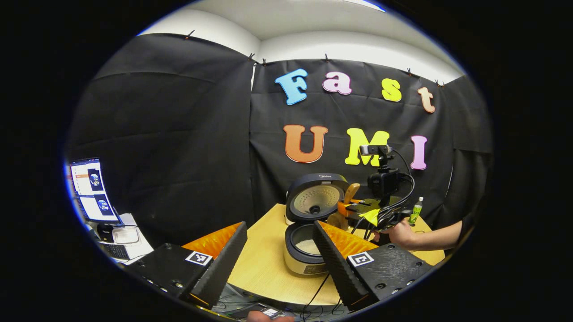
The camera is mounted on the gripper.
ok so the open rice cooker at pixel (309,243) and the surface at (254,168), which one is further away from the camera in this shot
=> The surface at (254,168)
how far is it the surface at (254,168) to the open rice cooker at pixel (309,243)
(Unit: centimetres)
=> 75.7 centimetres
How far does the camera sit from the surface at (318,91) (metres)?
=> 0.899 metres
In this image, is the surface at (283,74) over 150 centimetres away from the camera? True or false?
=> False
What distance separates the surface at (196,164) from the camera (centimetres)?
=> 72.5 centimetres
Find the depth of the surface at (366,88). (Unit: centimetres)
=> 79.9 centimetres
